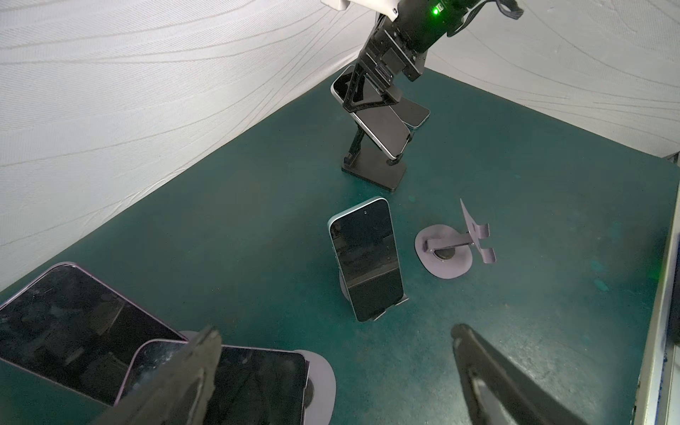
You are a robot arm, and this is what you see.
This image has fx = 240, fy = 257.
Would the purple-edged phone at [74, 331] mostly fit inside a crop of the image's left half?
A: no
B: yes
B
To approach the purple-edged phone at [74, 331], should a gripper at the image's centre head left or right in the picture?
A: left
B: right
A
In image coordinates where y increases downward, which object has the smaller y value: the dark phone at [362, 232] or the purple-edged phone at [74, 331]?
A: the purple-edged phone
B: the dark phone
B
